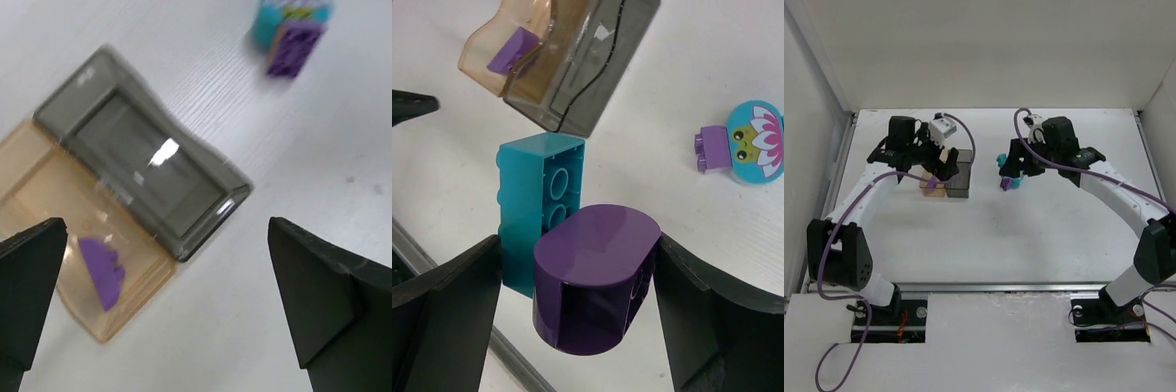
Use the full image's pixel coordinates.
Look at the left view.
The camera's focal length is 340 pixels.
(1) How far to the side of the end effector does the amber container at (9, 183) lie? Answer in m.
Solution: 0.143 m left to line up with the amber container at (9, 183).
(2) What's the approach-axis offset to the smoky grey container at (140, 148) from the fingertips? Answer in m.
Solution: Still 0.147 m.
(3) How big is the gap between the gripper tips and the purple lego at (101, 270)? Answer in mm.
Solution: About 146 mm from the purple lego at (101, 270).
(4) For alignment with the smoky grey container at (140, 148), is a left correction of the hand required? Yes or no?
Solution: yes
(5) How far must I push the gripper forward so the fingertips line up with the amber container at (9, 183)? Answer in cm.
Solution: The amber container at (9, 183): 11.3 cm.
